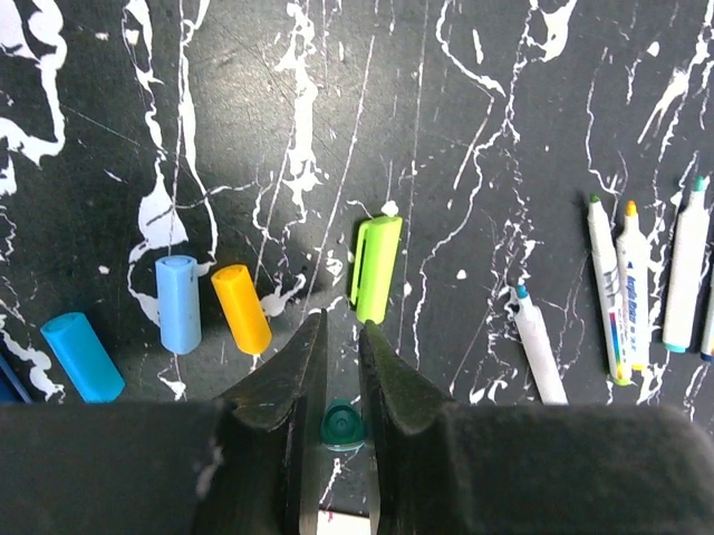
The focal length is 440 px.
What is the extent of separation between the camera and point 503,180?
180mm

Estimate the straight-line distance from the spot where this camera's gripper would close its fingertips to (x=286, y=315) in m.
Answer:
0.027

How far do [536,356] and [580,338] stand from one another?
3.7 centimetres

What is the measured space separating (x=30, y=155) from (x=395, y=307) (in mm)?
133

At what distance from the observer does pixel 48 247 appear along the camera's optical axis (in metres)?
0.126

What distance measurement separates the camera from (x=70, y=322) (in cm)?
13.0

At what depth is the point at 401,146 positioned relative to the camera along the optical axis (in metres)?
0.157

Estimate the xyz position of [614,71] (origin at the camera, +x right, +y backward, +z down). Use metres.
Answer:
(0.111, -0.181, -0.083)

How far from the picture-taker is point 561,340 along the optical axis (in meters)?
0.234

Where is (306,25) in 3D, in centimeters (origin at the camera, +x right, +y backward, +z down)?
(-1.3, -13.1, -7.4)

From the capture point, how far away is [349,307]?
174mm

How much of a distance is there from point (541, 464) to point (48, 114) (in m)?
0.138

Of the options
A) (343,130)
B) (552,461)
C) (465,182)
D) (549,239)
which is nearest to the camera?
(552,461)

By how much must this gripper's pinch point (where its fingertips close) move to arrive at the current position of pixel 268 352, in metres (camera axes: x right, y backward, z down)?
(-0.029, -0.018, 0.013)

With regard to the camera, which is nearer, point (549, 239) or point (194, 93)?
point (194, 93)

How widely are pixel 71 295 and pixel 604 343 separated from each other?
263 mm

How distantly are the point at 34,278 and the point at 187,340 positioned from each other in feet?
0.157

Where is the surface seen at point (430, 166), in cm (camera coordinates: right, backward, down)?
(3.0, -16.4, -3.9)

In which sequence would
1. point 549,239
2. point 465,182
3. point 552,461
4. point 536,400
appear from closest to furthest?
point 552,461
point 465,182
point 549,239
point 536,400

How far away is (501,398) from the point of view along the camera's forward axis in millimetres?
233

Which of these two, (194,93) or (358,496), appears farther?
(358,496)

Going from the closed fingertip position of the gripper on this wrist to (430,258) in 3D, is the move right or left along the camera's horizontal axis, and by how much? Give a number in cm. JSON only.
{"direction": "right", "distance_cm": 3.5}

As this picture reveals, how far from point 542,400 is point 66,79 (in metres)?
0.257

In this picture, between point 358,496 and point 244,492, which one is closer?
point 244,492

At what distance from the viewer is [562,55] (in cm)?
16.8

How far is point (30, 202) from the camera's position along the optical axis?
0.396 ft

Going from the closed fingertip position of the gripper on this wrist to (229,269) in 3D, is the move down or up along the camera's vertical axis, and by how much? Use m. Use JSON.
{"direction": "up", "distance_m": 0.019}
